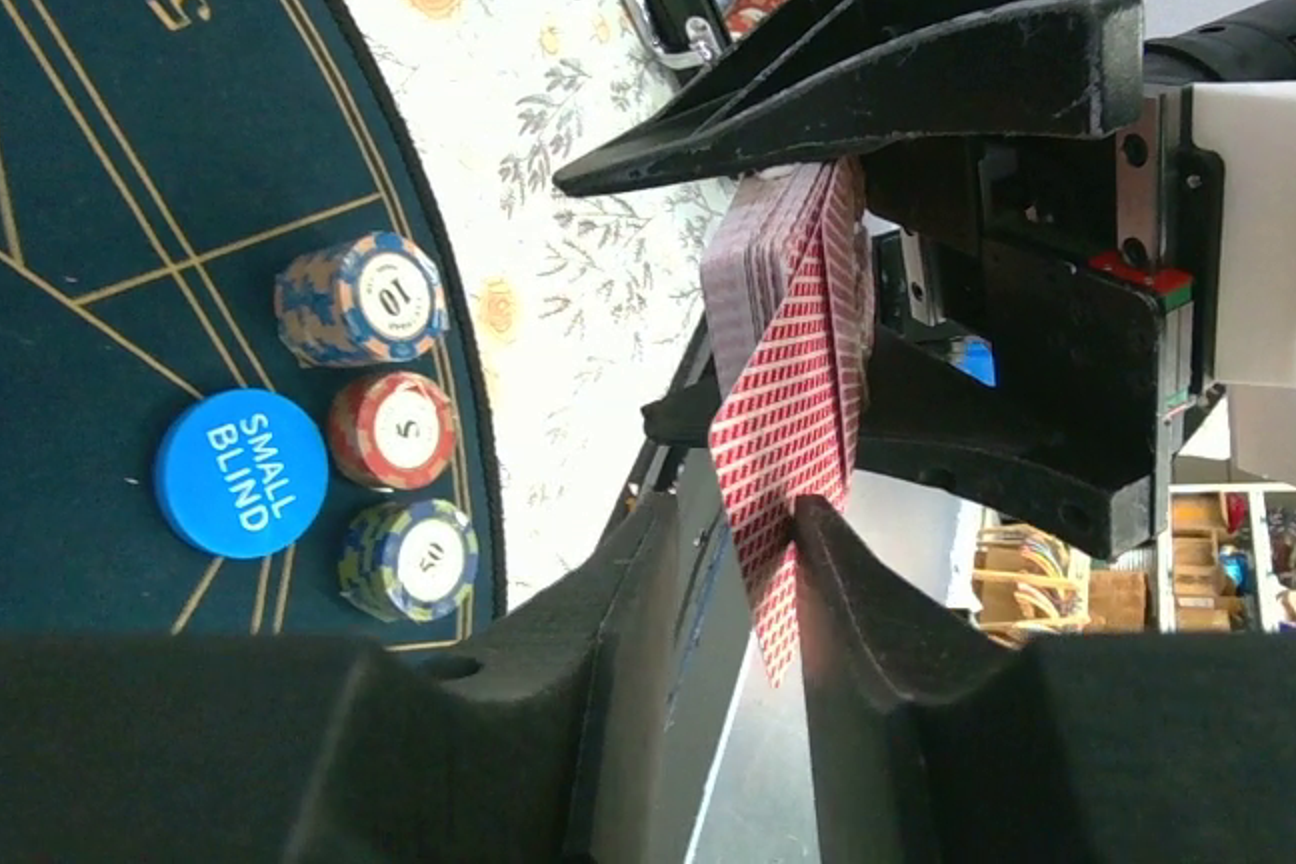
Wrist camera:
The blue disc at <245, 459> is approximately 4.9 centimeters in width.
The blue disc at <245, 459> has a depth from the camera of 25.1 centimeters.
